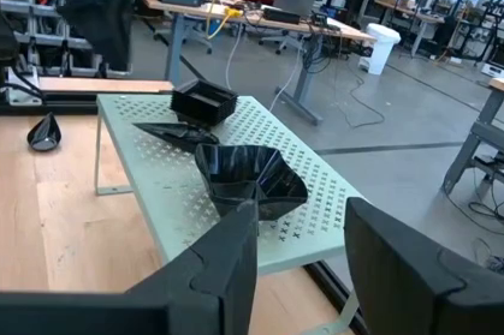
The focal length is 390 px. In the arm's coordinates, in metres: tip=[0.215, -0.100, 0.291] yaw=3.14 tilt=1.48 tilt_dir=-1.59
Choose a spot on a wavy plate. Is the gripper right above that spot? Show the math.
Wavy plate: pixel (253, 174)
Going straight down, the gripper lands: below the picture
Offset right in the picture ≈ 0.011 m
Offset up in the picture ≈ 0.245 m
Picture right, in the arm's axes = (cos(yaw), sin(yaw)) = (cos(3.14), sin(3.14)) = (-1.000, 0.002)
Picture up, in the arm's axes = (-sin(yaw), cos(yaw)) = (-0.002, -1.000)
Move = offset right × picture right + offset up × picture up = 0.011 × (-1.000, 0.002) + 0.245 × (-0.002, -1.000) = (-0.011, -0.245) m
Target = tip + move = (0.215, -0.100) + (-0.011, -0.245) = (0.204, -0.345) m
Distance to move = √((-0.011)² + (-0.245)²) = 0.245 m
Lined up (within 0.02 m)? 0.245 ≥ 0.02, so no
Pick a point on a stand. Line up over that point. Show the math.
Stand: pixel (164, 186)
Going straight down, the gripper lands: below the picture
Offset right in the picture ≈ -0.070 m
Offset up in the picture ≈ 0.218 m
Picture right, in the arm's axes = (cos(yaw), sin(yaw)) = (cos(3.14), sin(3.14)) = (-1.000, 0.002)
Picture up, in the arm's axes = (-sin(yaw), cos(yaw)) = (-0.002, -1.000)
Move = offset right × picture right + offset up × picture up = -0.070 × (-1.000, 0.002) + 0.218 × (-0.002, -1.000) = (0.070, -0.218) m
Target = tip + move = (0.215, -0.100) + (0.070, -0.218) = (0.285, -0.318) m
Distance to move = √(0.070² + (-0.218)²) = 0.229 m
Already lined up (within 0.02 m)? 0.229 ≥ 0.02, so no
